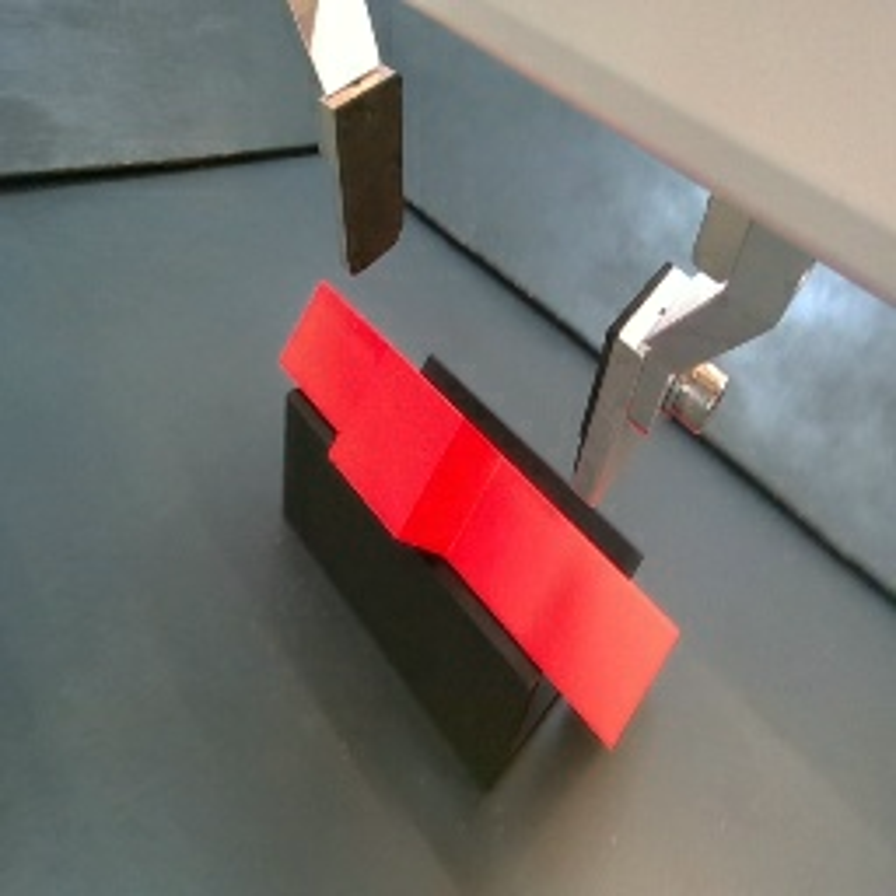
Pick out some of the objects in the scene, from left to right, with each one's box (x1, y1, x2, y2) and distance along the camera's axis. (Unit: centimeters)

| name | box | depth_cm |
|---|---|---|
| red plastic part | [284, 284, 679, 746] | 14.6 |
| black holder block | [284, 360, 640, 784] | 17.1 |

